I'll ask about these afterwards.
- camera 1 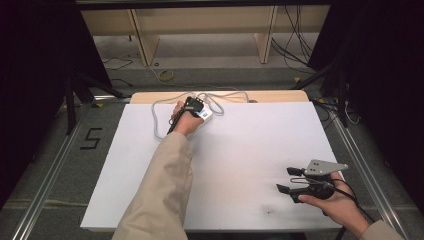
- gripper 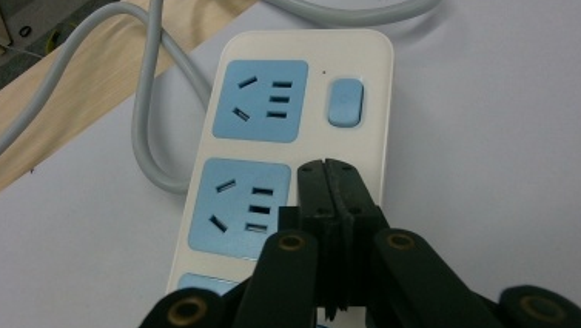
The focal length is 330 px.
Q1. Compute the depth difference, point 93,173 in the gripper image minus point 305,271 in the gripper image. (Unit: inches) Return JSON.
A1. {"value_in": 4.5}

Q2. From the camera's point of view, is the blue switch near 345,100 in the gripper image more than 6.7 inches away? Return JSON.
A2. {"value": false}

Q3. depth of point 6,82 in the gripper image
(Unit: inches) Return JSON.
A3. {"value_in": 46.2}

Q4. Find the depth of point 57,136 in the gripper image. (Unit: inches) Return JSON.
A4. {"value_in": 8.5}

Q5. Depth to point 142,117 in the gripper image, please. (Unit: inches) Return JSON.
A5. {"value_in": 6.4}

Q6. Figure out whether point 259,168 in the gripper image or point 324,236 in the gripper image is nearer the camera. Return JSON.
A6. {"value": "point 324,236 in the gripper image"}

